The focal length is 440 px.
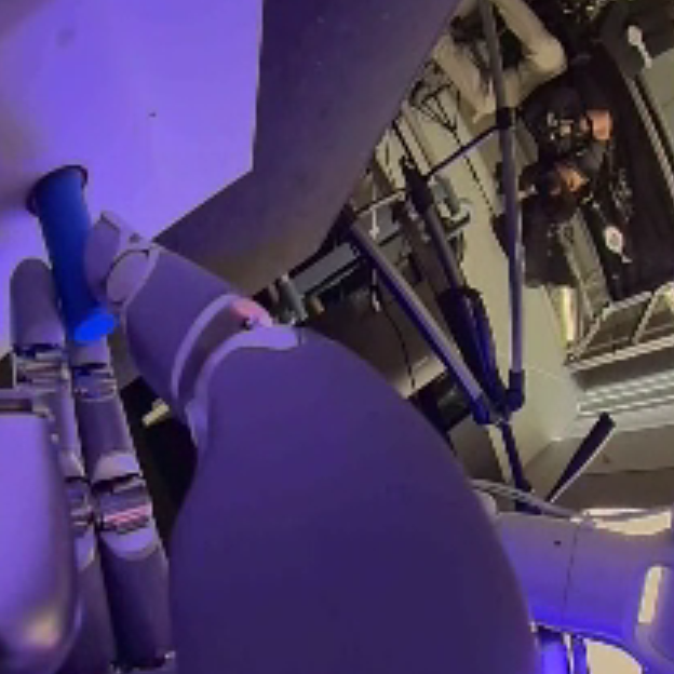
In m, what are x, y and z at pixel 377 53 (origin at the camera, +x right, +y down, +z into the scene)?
(0.029, -0.124, 0.231)

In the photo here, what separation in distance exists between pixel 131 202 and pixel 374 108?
0.622ft

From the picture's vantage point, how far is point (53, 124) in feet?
0.334

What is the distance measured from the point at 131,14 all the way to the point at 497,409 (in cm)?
71.8

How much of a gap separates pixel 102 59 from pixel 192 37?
0.032 metres

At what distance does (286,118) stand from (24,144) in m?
0.153

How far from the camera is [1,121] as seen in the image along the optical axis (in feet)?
0.276

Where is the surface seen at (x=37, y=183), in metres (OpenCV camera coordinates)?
(-0.091, -0.043, 0.113)

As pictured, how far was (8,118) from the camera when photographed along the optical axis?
8.5 centimetres

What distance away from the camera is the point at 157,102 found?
0.135 metres

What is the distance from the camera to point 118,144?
13.6 centimetres

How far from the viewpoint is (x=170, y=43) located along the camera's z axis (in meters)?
0.117

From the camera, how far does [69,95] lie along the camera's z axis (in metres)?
0.099

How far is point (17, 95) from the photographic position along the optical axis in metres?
0.083

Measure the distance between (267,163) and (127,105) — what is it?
14.7 cm

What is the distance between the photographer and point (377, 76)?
259mm

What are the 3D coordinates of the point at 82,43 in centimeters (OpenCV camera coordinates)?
(-5.9, -6.3, 9.0)
